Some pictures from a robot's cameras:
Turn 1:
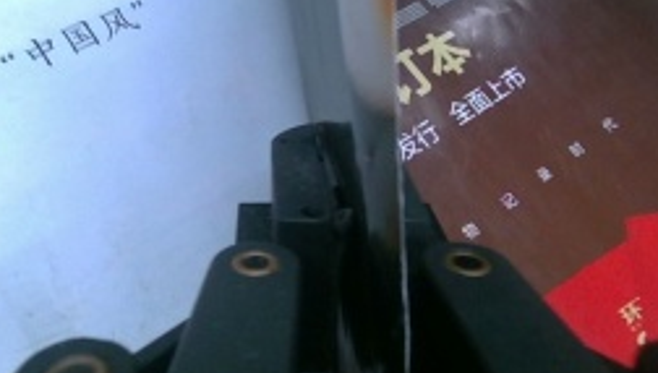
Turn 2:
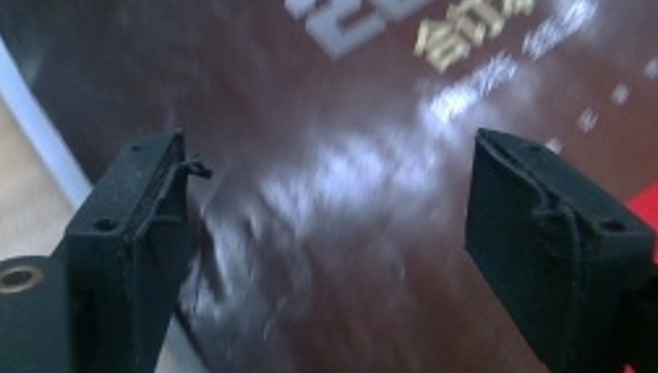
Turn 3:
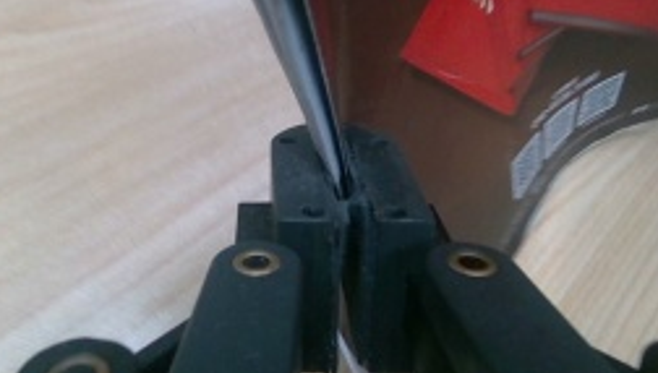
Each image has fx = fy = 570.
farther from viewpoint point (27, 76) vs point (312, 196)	point (27, 76)
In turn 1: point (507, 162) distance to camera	136 mm
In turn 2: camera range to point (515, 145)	94 mm
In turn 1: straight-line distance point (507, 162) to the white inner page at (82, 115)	98 mm
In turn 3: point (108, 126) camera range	192 mm
